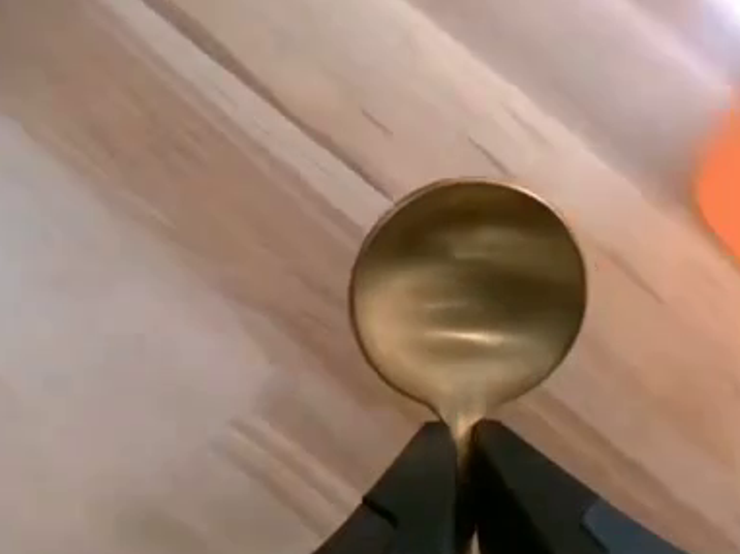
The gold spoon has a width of 3.9 cm.
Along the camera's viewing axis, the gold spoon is 10.9 cm out.
